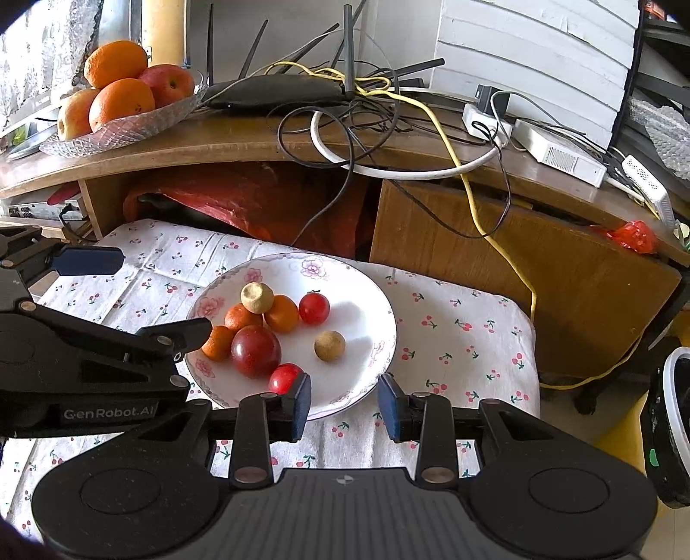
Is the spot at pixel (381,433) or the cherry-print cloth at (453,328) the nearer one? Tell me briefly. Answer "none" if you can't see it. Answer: It looks like the spot at pixel (381,433) is nearer.
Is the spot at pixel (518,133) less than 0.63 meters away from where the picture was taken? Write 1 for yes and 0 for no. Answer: 1
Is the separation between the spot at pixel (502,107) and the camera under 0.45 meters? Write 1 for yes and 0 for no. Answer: 1
